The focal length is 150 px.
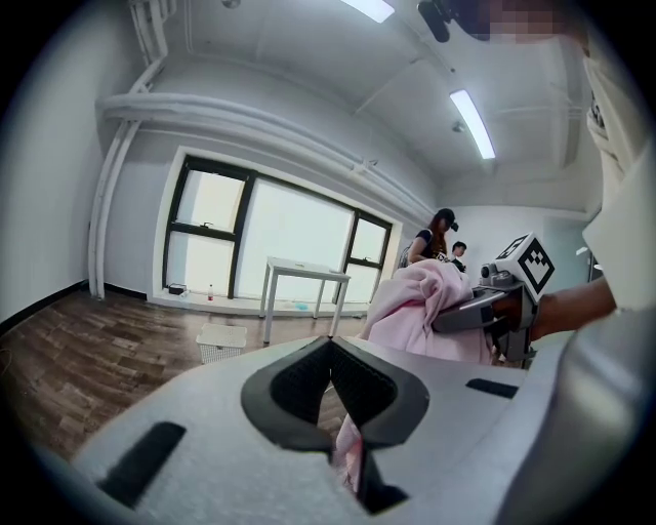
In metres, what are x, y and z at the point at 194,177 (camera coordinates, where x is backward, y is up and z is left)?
(-1.435, 1.070, 1.689)

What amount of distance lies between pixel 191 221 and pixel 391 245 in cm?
327.0

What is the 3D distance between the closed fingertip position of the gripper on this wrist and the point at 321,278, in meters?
1.370

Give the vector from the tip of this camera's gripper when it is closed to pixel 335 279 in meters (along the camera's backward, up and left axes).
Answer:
(-1.441, -0.113, -0.060)

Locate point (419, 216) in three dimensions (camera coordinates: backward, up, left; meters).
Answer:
(-2.668, 0.887, -1.743)

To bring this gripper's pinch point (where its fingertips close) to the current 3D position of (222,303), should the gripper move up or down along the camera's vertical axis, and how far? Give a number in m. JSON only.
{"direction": "down", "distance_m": 0.446}

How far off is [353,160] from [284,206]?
111.1 cm

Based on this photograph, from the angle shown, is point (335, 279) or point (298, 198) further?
point (298, 198)

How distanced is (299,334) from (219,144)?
2354 mm

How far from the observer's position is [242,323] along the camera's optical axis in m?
1.536

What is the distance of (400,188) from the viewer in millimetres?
1878

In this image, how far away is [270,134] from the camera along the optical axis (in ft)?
4.047

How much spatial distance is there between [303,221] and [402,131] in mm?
2358

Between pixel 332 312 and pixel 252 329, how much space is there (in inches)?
47.93

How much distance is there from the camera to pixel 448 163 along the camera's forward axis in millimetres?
2405

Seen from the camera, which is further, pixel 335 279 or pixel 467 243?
pixel 467 243

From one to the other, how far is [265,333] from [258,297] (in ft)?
2.899

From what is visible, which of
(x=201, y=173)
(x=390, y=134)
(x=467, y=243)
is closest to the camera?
(x=201, y=173)

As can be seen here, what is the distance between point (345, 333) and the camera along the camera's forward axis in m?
1.906

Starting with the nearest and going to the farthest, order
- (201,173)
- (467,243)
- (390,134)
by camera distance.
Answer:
1. (201,173)
2. (390,134)
3. (467,243)

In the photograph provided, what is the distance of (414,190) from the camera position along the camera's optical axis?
2.621 m

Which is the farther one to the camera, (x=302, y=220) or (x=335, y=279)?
(x=302, y=220)

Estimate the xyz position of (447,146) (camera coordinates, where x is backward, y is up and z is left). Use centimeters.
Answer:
(-198.7, 211.1, -213.5)

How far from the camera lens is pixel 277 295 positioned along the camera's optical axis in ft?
7.411

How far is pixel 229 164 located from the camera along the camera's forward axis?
5.152 ft

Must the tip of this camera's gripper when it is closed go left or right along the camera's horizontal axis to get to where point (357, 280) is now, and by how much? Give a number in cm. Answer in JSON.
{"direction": "right", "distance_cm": 52.9}

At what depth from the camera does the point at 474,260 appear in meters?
2.318
